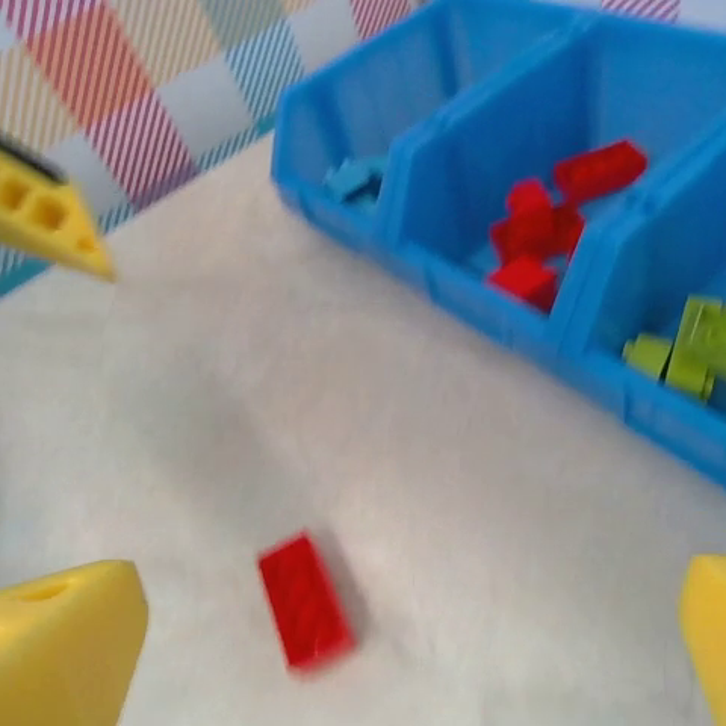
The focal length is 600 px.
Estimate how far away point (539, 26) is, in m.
0.473
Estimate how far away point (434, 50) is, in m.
0.535
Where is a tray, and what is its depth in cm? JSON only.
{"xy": [710, 442], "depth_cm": 27.9}
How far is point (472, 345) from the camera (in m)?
0.412
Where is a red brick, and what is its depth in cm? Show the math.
Location: (306, 601)
Opposite edges: (281, 543), (327, 665)
Span in the image = sqrt((327 - 281)**2 + (665 - 543)**2) = 130 px
Physical span ~ 6.6 cm
Distance = focal length * physical span / span in the image = 600 * 6.6 / 130 = 30.5 cm
